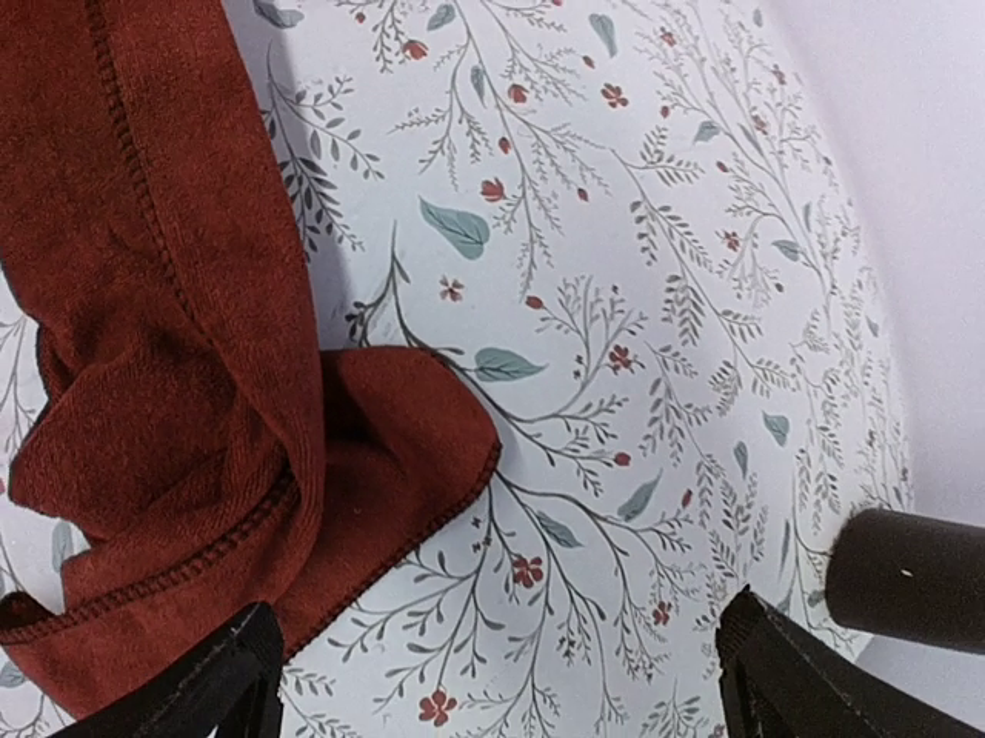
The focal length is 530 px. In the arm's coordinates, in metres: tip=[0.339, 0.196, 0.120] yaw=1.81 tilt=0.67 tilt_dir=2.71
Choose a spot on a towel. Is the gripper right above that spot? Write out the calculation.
Towel: at (234, 465)
Going straight down, the gripper lands at: (380, 528)
Gap right in the image ≈ -0.051 m
Gap up in the image ≈ 0.028 m
Image right, in the arm's axes = (cos(yaw), sin(yaw)) = (cos(1.81), sin(1.81)) = (-0.237, 0.972)
Image up, in the arm's axes = (-sin(yaw), cos(yaw)) = (-0.972, -0.237)
Move = gap right × image right + gap up × image up = -0.051 × (-0.237, 0.972) + 0.028 × (-0.972, -0.237) = (-0.015, -0.056) m
Target = tip + move = (0.339, 0.196) + (-0.015, -0.056) = (0.324, 0.140) m
Length of the move = √((-0.015)² + (-0.056)²) = 0.058 m
Lined up (within 0.02 m)? 0.058 ≥ 0.02, so no
